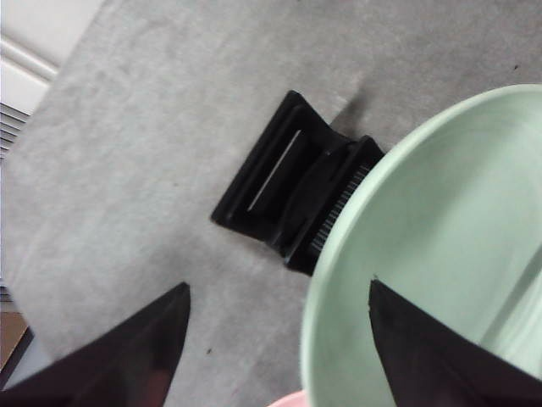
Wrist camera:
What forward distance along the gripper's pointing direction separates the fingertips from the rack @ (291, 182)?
It's 20.3 centimeters.
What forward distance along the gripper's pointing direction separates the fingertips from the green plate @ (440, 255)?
It's 7.0 centimeters.
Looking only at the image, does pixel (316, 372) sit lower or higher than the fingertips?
Pixel (316, 372) is lower in the image.
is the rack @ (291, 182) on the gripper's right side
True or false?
True
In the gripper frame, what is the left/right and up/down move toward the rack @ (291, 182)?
Shift 1.1 centimeters to the right and 2.9 centimeters down.
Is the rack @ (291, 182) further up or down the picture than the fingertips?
The rack @ (291, 182) is further up in the picture.
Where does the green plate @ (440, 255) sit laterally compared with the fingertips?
Estimate: 8.3 centimeters to the right.
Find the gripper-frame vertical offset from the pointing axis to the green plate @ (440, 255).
Move the gripper 2.5 centimeters down.
